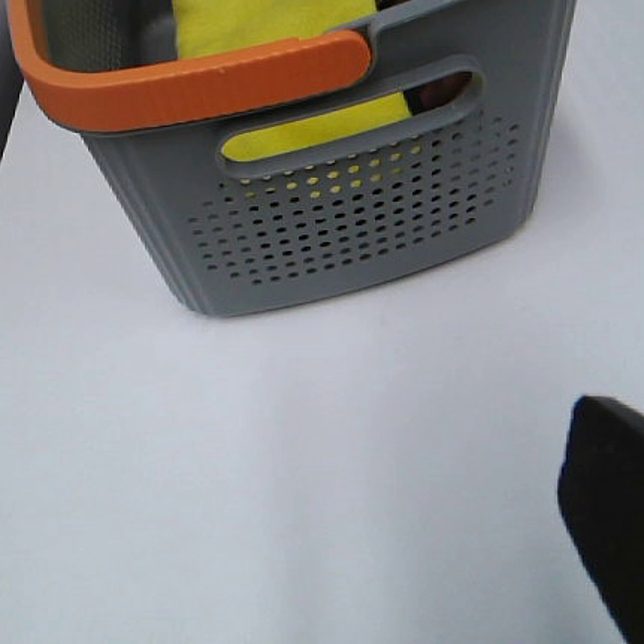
the folded yellow towel located at [275, 18] alignment move from the gripper axis: Right 0.8 centimeters / up 4.3 centimeters
the grey perforated basket located at [350, 224] side-to-side offset from the gripper axis: Right 4.4 centimeters
the folded yellow towel located at [275, 18] range from camera: 49.5 centimeters
range to the grey perforated basket located at [350, 224]: 38.2 centimeters
